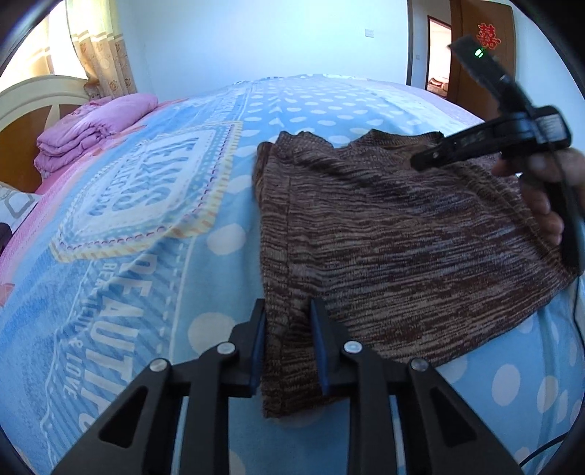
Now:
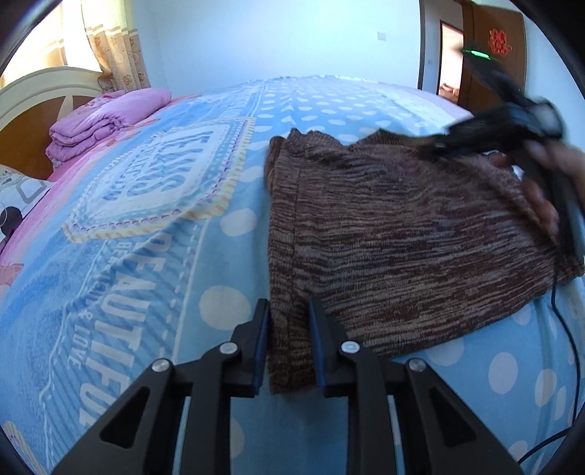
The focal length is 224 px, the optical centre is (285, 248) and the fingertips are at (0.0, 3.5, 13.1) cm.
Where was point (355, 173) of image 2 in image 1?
[349, 180]
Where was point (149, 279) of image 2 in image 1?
[136, 305]
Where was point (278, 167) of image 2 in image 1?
[266, 176]
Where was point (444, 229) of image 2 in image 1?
[450, 236]
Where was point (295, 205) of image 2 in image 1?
[287, 218]
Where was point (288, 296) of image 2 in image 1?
[285, 319]
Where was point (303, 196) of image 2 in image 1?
[294, 206]
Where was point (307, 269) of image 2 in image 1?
[303, 289]
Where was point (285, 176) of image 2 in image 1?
[274, 185]
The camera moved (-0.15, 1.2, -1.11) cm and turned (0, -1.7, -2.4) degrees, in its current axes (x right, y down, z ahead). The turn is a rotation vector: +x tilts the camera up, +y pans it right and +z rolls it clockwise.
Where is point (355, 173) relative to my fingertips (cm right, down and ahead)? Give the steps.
Match in image 1: (349, 180)
Lens distortion: small
Corrected for the turn = (349, 180) rotated by (0, 1.7, 2.4) degrees = (359, 182)
Shift in y = 182 - 173 = 9 px, too small to triangulate
Depth ≈ 19.1 cm
Right of the camera ≈ 6.5 cm
Down from the camera ≈ -6.9 cm
Offset = (right, down, depth) - fingertips = (6.5, -6.9, 19.1) - (0.0, 3.5, 13.1) = (6.5, -10.4, 6.0) cm
Between the fingers? no
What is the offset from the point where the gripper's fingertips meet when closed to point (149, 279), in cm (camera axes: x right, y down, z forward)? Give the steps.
Match in image 1: (136, 305)
Lens distortion: too large to triangulate
Depth ≈ 13.7 cm
Right of the camera ≈ -9.7 cm
Down from the camera ≈ 2.2 cm
Offset = (right, down, depth) - fingertips = (-9.7, 2.2, 13.7) - (0.0, 3.5, 13.1) = (-9.7, -1.3, 0.6) cm
Between the fingers? no
